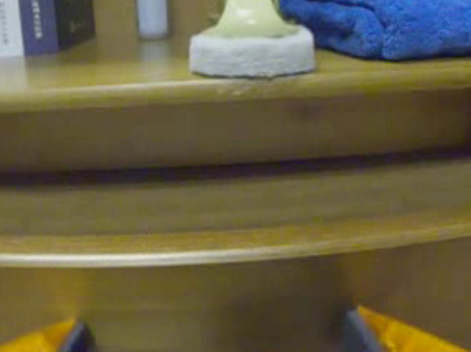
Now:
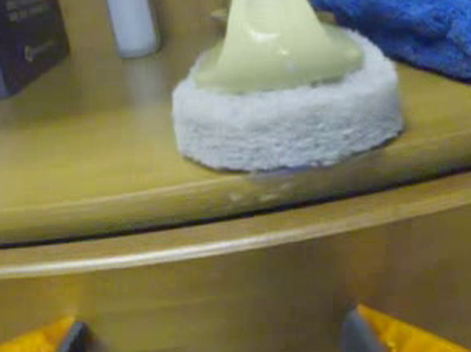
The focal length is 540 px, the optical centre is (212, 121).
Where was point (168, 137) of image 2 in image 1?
[181, 69]
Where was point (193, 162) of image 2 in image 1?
[196, 76]
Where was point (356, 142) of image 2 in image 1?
[283, 70]
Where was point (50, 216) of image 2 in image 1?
[117, 92]
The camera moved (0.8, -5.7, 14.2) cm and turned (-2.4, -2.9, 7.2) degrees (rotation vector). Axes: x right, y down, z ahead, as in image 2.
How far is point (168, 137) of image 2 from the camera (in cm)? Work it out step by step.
In image 1: (181, 69)
Lens distortion: too large to triangulate
Depth ≈ 19.8 cm
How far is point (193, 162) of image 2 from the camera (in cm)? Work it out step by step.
In image 1: (196, 76)
Lens distortion: too large to triangulate
Depth ≈ 16.8 cm
